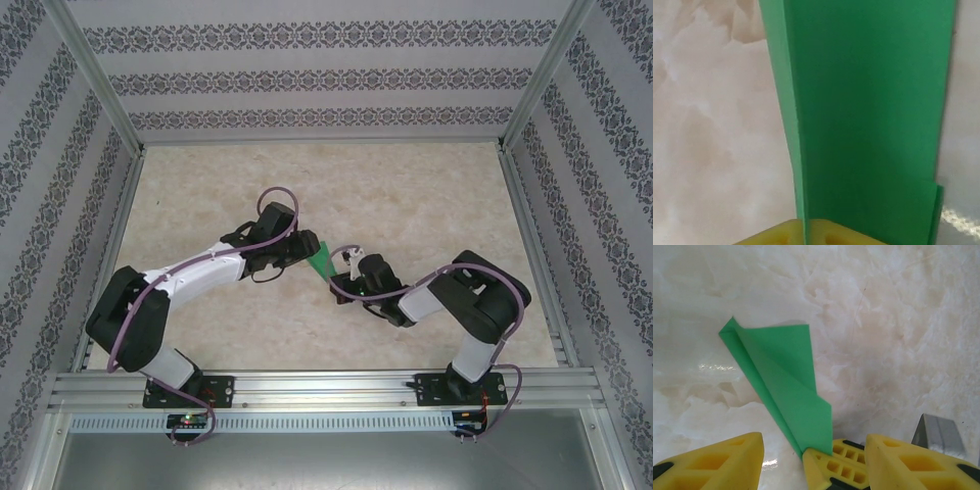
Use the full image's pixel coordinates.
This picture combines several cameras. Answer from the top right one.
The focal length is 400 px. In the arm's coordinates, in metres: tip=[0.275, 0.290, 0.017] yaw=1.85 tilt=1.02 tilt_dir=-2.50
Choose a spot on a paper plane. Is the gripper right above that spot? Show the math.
Paper plane: pixel (869, 45)
Where the gripper would land: (826, 243)
Error right in the image ≈ 0.017 m
Error up in the image ≈ 0.051 m
Image right, in the arm's axes = (cos(yaw), sin(yaw)) = (cos(1.85), sin(1.85)) = (-0.276, 0.961)
Image up, in the arm's axes = (-sin(yaw), cos(yaw)) = (-0.961, -0.276)
Move = error right · image right + error up · image up = 0.017 · (-0.276, 0.961) + 0.051 · (-0.961, -0.276) = (-0.054, 0.002) m
Target = tip + move = (0.275, 0.290) + (-0.054, 0.002) = (0.221, 0.292) m
Distance to move = √((-0.054)² + 0.002²) = 0.054 m
Lined up (within 0.02 m)? 0.054 ≥ 0.02, so no
